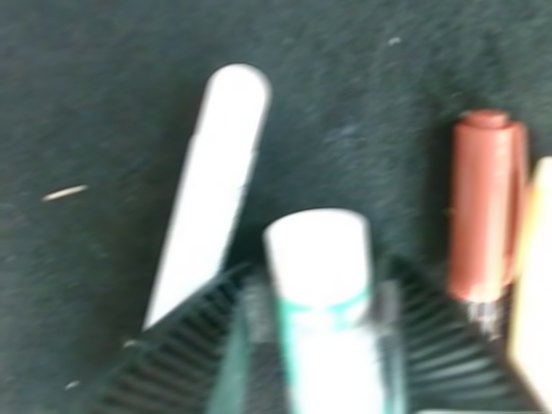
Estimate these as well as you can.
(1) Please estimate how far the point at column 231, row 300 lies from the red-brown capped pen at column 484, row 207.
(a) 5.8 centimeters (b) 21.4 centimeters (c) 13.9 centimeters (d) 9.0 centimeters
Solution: (a) 5.8 centimeters
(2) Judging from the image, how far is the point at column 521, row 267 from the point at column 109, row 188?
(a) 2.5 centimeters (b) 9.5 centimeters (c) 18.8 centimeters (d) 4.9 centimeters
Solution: (b) 9.5 centimeters
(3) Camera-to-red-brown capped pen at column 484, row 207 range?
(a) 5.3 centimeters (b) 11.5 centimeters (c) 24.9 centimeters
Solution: (b) 11.5 centimeters
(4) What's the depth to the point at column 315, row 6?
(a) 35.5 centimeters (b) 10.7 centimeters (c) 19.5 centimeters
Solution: (b) 10.7 centimeters
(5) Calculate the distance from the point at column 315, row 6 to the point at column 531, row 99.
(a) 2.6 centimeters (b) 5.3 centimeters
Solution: (b) 5.3 centimeters
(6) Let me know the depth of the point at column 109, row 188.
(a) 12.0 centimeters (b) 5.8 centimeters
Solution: (a) 12.0 centimeters
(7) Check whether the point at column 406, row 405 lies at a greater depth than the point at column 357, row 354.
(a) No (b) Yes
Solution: (a) No
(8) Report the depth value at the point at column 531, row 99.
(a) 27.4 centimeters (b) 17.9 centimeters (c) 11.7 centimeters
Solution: (c) 11.7 centimeters
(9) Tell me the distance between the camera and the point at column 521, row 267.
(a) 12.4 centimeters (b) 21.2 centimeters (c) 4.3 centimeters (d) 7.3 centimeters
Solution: (a) 12.4 centimeters
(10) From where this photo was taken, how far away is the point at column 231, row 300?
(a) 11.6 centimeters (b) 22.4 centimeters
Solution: (a) 11.6 centimeters
